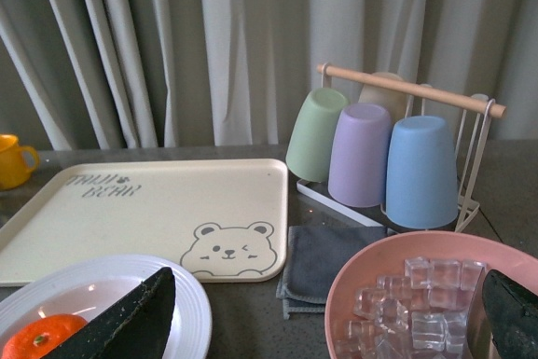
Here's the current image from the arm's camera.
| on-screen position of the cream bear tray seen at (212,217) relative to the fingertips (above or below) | above |
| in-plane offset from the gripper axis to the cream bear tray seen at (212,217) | 127 mm left and 210 mm down |
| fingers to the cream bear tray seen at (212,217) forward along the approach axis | 349 mm |
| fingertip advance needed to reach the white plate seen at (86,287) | 200 mm |
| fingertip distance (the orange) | 294 mm |
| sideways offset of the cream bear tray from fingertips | 127 mm left |
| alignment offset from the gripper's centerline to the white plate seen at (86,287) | 223 mm left and 197 mm down |
